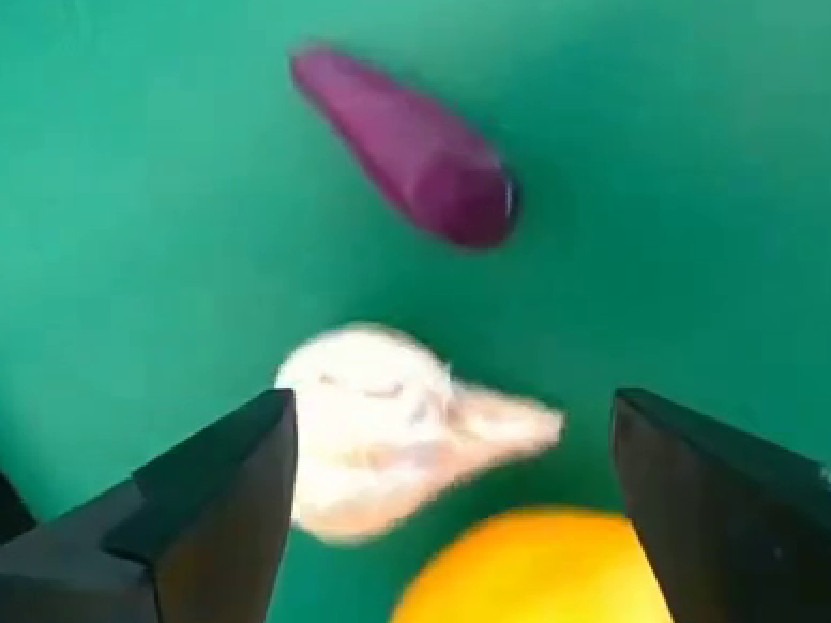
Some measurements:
Zoomed in at the bottom of this image and scrolling up, which of the yellow lemon at pixel <530, 611> or the whitish bulb at pixel <408, 431> comes into view first?
[a] the yellow lemon [b] the whitish bulb
Answer:
a
If the picture loses rows of pixels from its bottom, does the whitish bulb at pixel <408, 431> outlast the yellow lemon at pixel <530, 611>?
[a] no [b] yes
Answer:
b
